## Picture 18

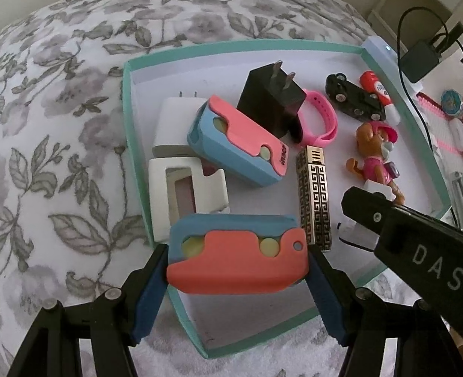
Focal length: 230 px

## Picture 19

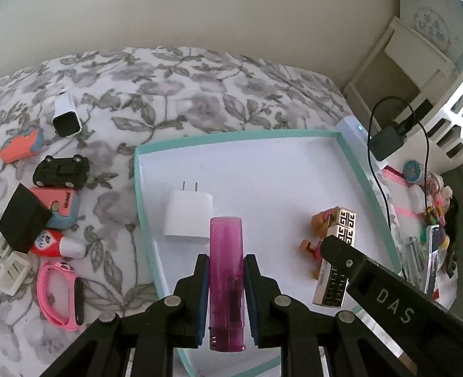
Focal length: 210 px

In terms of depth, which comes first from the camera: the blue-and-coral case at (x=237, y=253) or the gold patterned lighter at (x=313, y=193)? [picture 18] the blue-and-coral case
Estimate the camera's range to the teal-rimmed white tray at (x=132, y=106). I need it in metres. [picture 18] 0.159 meters
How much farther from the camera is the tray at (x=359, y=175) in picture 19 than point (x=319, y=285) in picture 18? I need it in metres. 0.189 meters
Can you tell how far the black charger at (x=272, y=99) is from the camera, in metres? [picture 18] 0.142 meters
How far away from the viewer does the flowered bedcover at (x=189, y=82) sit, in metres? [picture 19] 0.299 meters
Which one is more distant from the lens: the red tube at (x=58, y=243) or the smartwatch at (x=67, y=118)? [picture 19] the smartwatch
